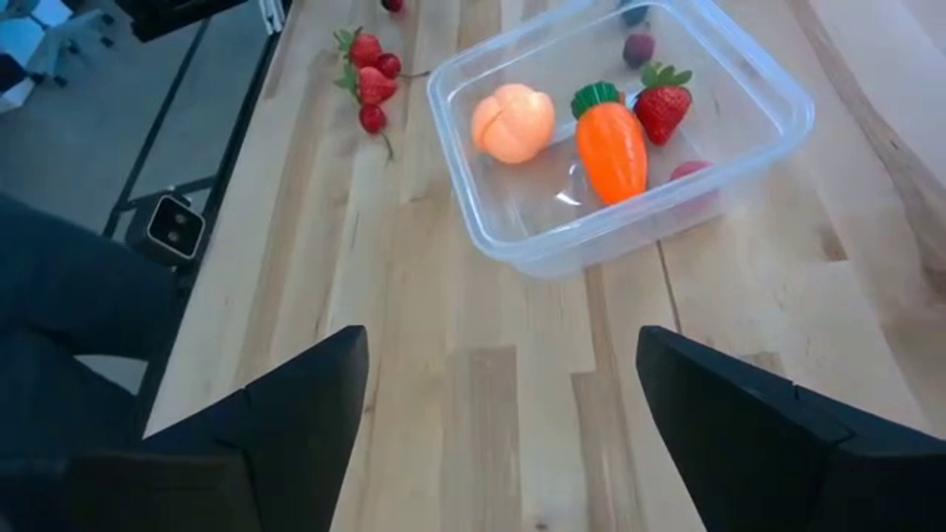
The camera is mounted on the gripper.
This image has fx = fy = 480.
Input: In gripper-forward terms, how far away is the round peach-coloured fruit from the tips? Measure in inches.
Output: 8.8 in
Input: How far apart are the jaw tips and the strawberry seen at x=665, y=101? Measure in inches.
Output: 9.5 in
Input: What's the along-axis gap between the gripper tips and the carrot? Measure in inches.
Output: 7.7 in
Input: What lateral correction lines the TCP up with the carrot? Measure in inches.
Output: right 2.8 in
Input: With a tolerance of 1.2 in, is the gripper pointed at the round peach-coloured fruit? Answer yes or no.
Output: no
